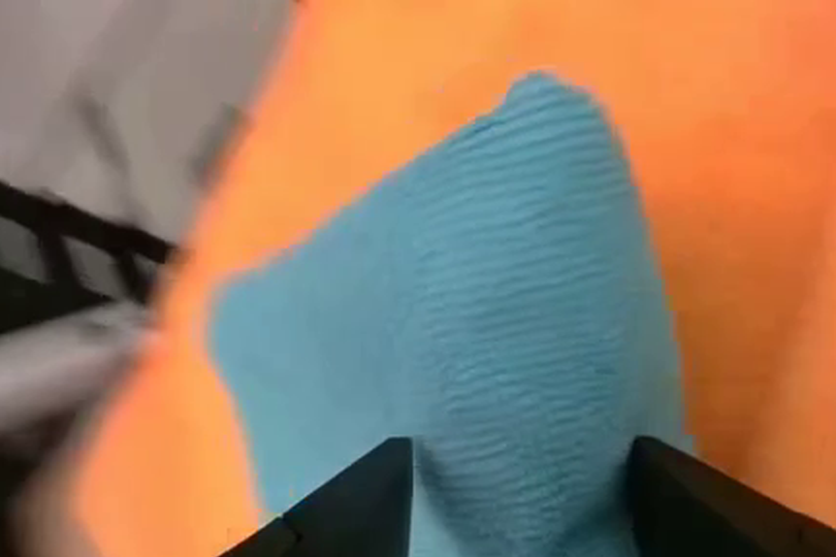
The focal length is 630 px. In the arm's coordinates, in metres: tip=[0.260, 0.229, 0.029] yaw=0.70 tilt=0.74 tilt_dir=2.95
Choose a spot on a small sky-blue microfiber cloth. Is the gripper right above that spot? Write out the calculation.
Small sky-blue microfiber cloth: at (478, 332)
Where the gripper would land: (530, 459)
Offset right in the picture ≈ -0.004 m
Offset up in the picture ≈ 0.020 m
Picture right, in the arm's axes = (cos(yaw), sin(yaw)) = (cos(0.70), sin(0.70)) = (0.765, 0.644)
Picture up, in the arm's axes = (-sin(yaw), cos(yaw)) = (-0.644, 0.765)
Move = offset right · picture right + offset up · picture up = -0.004 · (0.765, 0.644) + 0.020 · (-0.644, 0.765) = (-0.016, 0.013) m
Target = tip + move = (0.260, 0.229) + (-0.016, 0.013) = (0.244, 0.242) m
Distance to move = √((-0.016)² + 0.013²) = 0.021 m
Lined up (within 0.02 m)? 0.021 ≥ 0.02, so no
